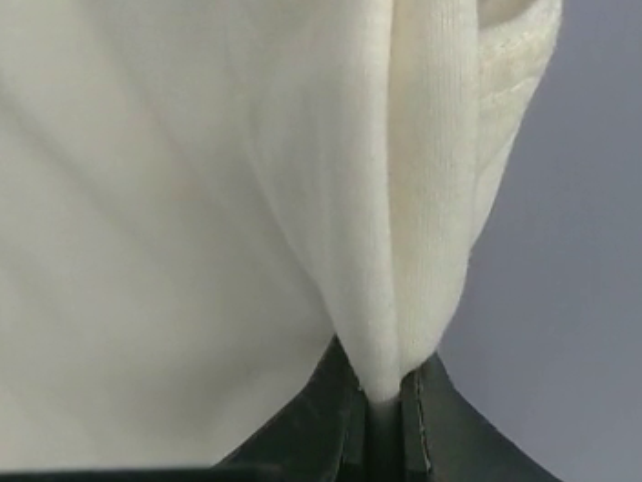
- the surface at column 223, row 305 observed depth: 7 in
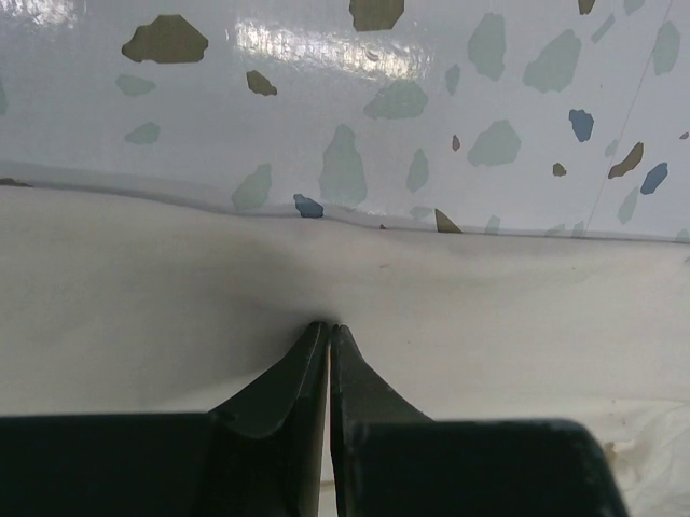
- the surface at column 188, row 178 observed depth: 5 in
